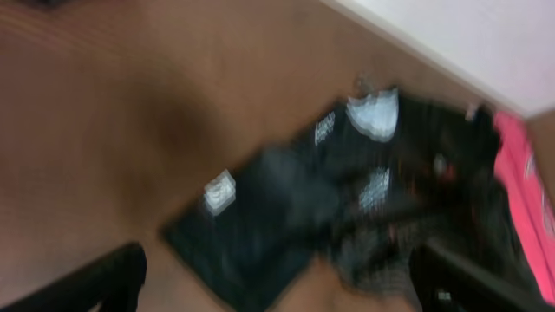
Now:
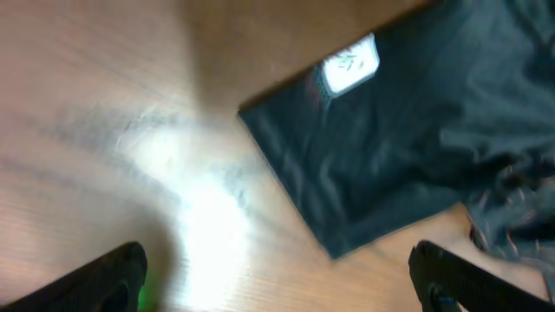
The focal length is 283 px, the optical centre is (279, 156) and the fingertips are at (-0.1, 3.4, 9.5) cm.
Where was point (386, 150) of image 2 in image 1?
[258, 236]
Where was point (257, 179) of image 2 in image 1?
[179, 281]
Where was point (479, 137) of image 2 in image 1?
[307, 214]
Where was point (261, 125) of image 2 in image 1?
[173, 237]
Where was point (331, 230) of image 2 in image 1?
[241, 300]
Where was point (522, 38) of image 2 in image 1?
[298, 164]
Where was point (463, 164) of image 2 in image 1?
[307, 232]
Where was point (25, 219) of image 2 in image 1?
out of view
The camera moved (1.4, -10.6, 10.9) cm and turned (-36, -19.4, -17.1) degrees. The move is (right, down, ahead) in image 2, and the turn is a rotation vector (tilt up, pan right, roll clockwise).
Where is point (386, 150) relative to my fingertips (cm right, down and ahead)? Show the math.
Same point in image 1: (258, 236)
Lens distortion: small
With the camera's turn undone = (258, 236) rotated by (36, 19.4, 17.1) degrees = (363, 58)
Parallax in y = 58 - 150 = -92 px
Pixels from centre = 58 - 156 = -98 px
Depth = (focal length × move down - pixels from centre × move ahead) / parallax = (283 × (-10.6) - (-98) × 10.9) / (-92) = (-2999.8 - (-1068.2)) / (-92) = -1931.6 / (-92) = 21.0 cm
Right of the camera = (x - centre x) × depth / focal length = (386 - 279) × 21.0 / 283 = 7.9 cm
Down from the camera = (y - centre y) × depth / focal length = (150 - 156) × 21.0 / 283 = -0.4 cm
From the fingertips = (right, down, depth) - fingertips = (7.9, -0.4, 21.0) - (-0.1, 3.4, 9.5) = (8.0, -3.8, 11.5) cm
Between the fingers? no
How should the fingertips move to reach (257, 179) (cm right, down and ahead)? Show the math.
Same point in image 1: (179, 281)
Lens distortion: small
With the camera's turn undone = (179, 281) rotated by (36, 19.4, 17.1) degrees = (279, 77)
Parallax in y = 77 - 179 = -102 px
Pixels from centre = 77 - 156 = -79 px
Depth = (focal length × move down - pixels from centre × move ahead) / parallax = (283 × (-10.6) - (-79) × 10.9) / (-102) = (-2999.8 - (-861.1)) / (-102) = -2138.7 / (-102) = 21.0 cm
Right of the camera = (x - centre x) × depth / focal length = (257 - 279) × 21.0 / 283 = -1.6 cm
Down from the camera = (y - centre y) × depth / focal length = (179 - 156) × 21.0 / 283 = 1.7 cm
From the fingertips = (right, down, depth) - fingertips = (-1.6, 1.7, 21.0) - (-0.1, 3.4, 9.5) = (-1.5, -1.7, 11.5) cm
Between the fingers? no
